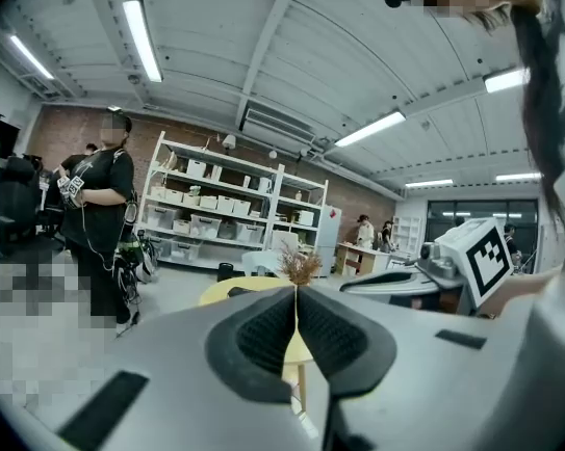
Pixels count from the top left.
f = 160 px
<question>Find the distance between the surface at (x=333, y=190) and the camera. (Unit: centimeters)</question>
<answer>376.6 centimeters</answer>
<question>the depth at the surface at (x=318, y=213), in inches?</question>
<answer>115.9 inches</answer>
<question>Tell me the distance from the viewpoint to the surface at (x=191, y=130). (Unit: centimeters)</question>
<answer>241.9 centimeters</answer>
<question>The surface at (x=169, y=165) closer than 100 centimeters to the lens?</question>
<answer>no</answer>
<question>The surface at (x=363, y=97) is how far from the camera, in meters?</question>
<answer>1.521 meters</answer>
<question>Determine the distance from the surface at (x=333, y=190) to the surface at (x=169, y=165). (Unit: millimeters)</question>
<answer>3481 millimeters</answer>
